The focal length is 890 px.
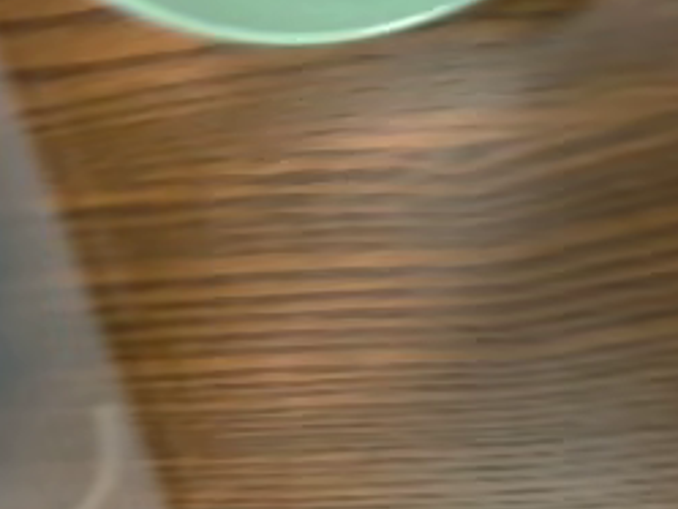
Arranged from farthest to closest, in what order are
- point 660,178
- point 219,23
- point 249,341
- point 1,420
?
1. point 1,420
2. point 249,341
3. point 660,178
4. point 219,23

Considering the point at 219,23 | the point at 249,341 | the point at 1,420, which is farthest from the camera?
the point at 1,420

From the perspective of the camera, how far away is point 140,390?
7.75 inches

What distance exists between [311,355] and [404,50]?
6.4 cm

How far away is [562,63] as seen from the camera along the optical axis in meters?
0.158

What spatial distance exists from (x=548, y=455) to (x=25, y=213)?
4.78 inches

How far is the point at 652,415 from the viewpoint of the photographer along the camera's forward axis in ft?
0.549

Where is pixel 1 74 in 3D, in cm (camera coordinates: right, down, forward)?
(-6.9, -3.7, 18.8)

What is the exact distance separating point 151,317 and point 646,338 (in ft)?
0.336

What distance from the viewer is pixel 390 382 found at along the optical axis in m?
0.180

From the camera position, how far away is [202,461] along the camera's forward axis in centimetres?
19.7

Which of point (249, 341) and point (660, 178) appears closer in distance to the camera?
point (660, 178)

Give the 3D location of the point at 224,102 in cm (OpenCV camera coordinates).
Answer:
(-2.2, -2.9, 17.6)

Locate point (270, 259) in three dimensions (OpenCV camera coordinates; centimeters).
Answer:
(-1.4, 0.1, 18.1)

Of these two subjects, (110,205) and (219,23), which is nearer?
(219,23)

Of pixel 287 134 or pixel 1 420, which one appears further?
pixel 1 420

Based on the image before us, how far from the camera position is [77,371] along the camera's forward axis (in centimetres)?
20.0

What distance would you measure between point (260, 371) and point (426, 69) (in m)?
0.071

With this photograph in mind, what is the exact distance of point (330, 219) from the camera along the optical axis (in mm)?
176

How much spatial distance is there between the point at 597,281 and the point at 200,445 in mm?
93

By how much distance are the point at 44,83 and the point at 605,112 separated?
11.1 centimetres

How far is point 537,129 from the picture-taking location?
161 millimetres

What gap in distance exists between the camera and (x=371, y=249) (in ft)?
0.574
